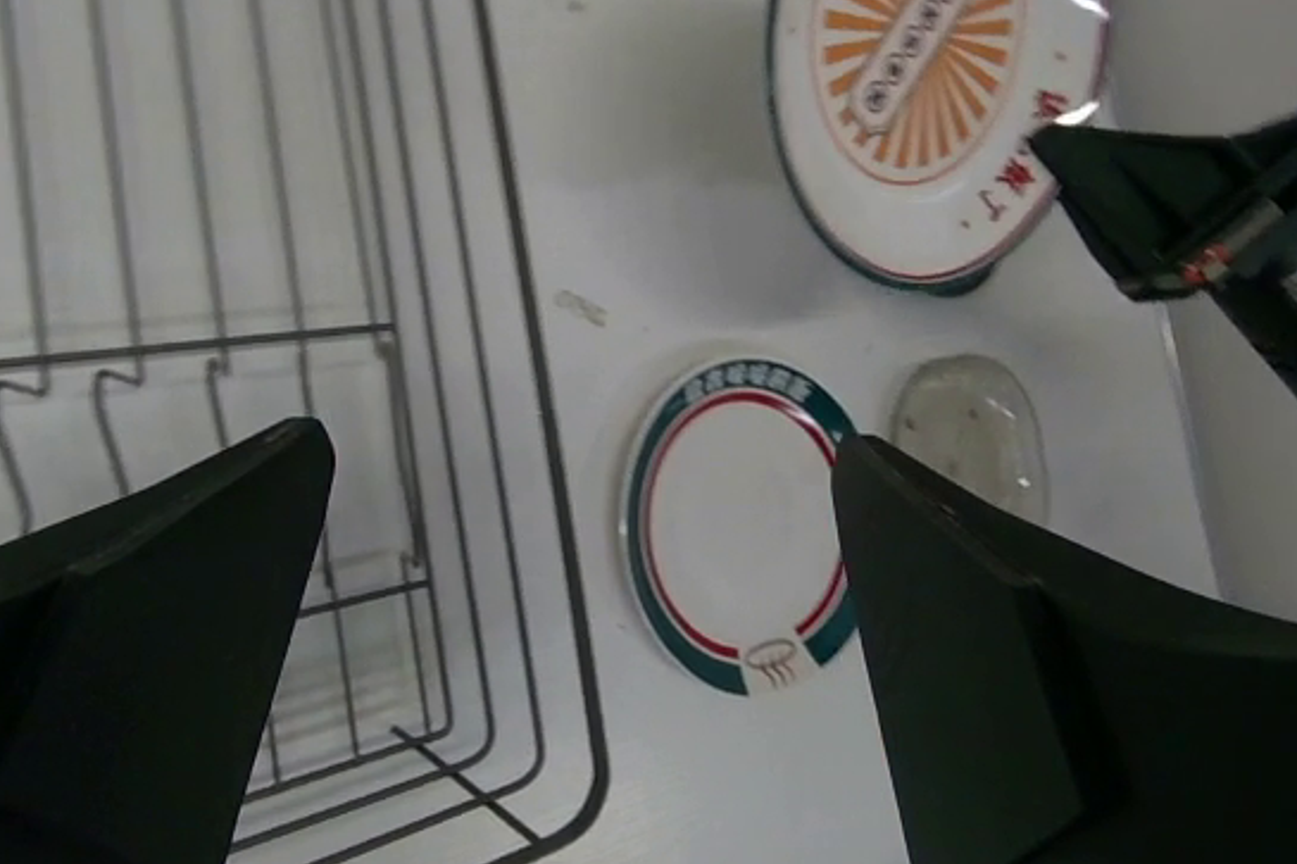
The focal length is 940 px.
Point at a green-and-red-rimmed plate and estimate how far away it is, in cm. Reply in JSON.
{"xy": [738, 577], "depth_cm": 50.3}
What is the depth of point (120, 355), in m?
0.363
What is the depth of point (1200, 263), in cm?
38.6
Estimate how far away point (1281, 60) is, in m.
0.746
